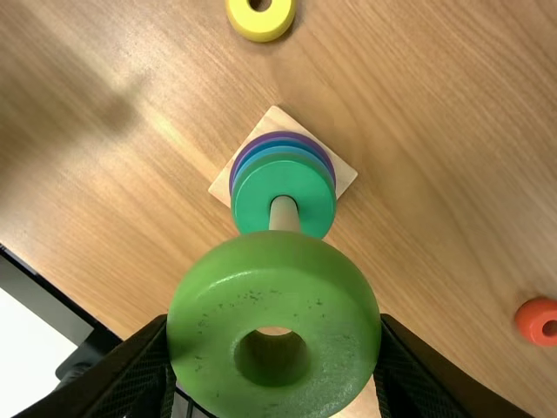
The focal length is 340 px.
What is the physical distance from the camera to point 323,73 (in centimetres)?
25.7

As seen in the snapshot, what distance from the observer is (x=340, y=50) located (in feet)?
0.83

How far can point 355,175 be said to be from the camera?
0.26 metres

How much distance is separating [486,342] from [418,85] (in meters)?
0.25

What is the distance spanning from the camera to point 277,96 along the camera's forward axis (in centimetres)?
26.2

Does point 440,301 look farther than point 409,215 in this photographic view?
Yes

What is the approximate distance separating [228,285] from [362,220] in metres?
0.23

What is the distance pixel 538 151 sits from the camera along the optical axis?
272 millimetres

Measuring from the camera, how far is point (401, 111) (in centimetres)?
26.4

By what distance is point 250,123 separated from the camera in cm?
26.7

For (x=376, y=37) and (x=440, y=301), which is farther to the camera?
(x=440, y=301)

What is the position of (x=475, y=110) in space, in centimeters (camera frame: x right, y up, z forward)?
(16.0, 7.9, 26.3)

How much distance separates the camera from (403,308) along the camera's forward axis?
1.025 feet

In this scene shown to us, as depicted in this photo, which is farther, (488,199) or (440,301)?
(440,301)

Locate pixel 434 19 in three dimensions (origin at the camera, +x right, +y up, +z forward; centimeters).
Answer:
(11.9, 14.1, 24.6)

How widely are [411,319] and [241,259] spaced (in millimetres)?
293

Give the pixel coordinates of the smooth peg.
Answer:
(284,216)

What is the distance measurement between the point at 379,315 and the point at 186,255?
0.24 m
